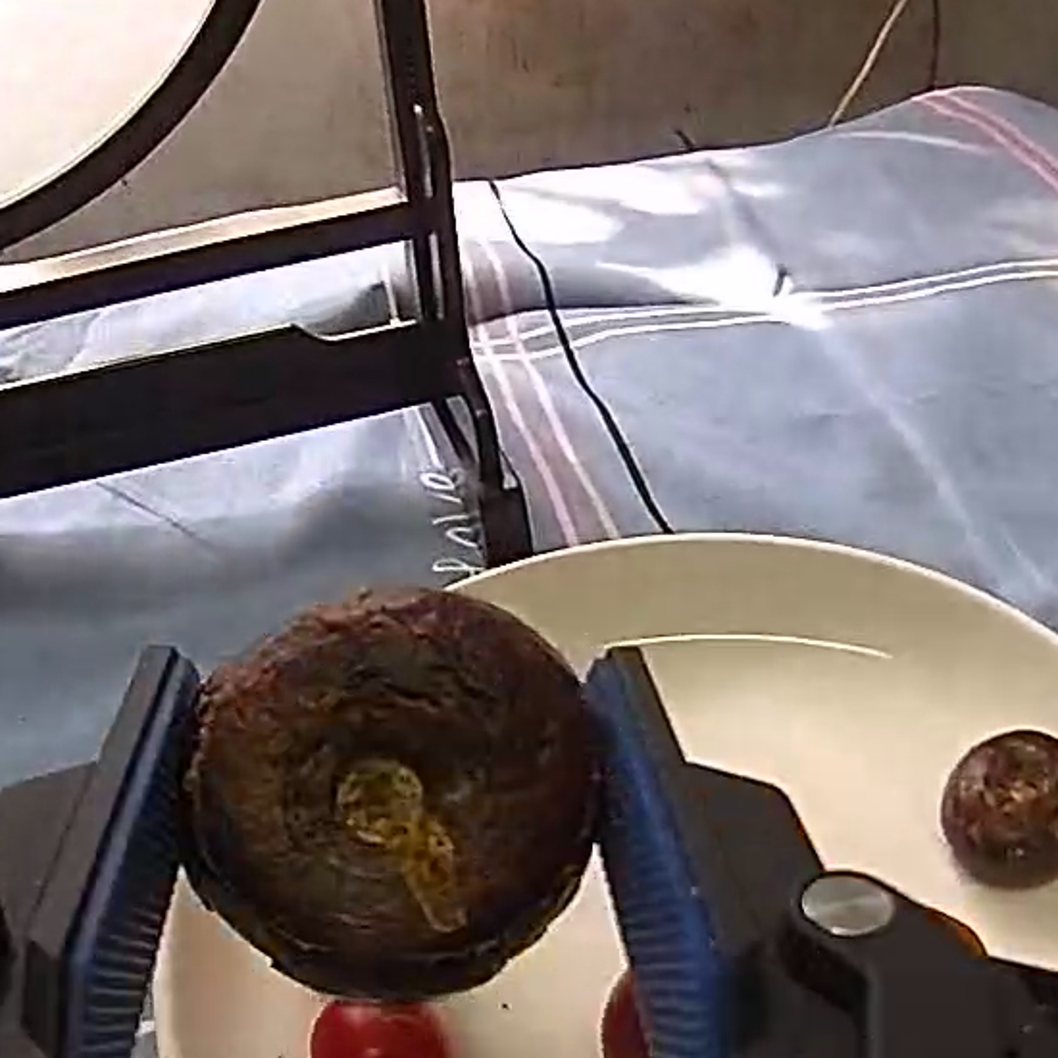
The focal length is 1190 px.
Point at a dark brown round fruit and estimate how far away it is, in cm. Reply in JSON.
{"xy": [387, 805], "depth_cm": 10.1}
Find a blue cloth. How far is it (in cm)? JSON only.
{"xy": [964, 335], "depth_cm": 48.2}
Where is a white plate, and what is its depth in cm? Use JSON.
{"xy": [837, 674], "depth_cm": 31.9}
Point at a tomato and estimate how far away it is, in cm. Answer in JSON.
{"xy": [377, 1057], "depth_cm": 21.9}
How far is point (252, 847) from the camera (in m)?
0.100
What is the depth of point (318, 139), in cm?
111.6
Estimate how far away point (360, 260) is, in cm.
58.4
